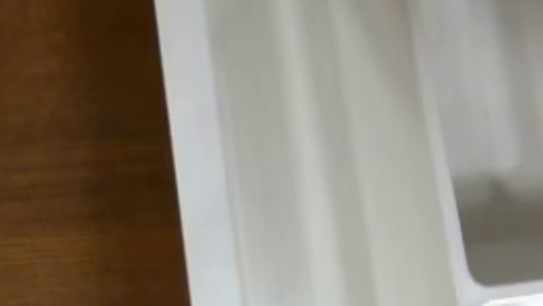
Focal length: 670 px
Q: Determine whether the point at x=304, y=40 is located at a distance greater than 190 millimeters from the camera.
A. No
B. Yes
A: B
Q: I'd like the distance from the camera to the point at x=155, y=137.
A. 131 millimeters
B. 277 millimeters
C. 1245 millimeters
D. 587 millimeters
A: B
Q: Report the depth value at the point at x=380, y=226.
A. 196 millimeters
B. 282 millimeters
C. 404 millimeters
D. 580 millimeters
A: B
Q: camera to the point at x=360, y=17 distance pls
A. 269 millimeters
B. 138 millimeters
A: A
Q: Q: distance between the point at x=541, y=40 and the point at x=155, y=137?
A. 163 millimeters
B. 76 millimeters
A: A
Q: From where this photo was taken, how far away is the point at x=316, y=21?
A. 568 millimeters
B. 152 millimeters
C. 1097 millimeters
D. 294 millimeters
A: D
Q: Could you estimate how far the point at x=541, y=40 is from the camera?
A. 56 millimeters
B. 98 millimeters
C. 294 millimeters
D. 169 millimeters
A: C
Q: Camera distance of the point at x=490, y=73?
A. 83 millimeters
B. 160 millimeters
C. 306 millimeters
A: C
